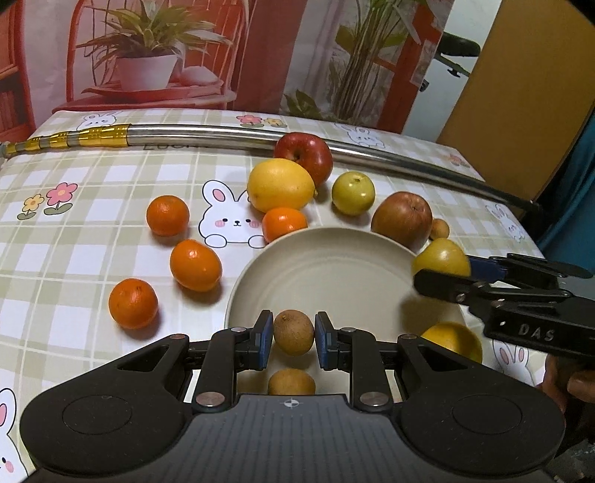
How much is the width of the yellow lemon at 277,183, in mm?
Maybe 60 millimetres.
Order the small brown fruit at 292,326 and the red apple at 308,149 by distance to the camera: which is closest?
The small brown fruit is the nearer one.
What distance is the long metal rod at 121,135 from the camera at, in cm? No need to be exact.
28 centimetres or so.
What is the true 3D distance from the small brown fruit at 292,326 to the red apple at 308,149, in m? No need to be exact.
approx 0.19 metres
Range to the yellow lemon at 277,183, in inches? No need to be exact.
It's about 9 inches away.
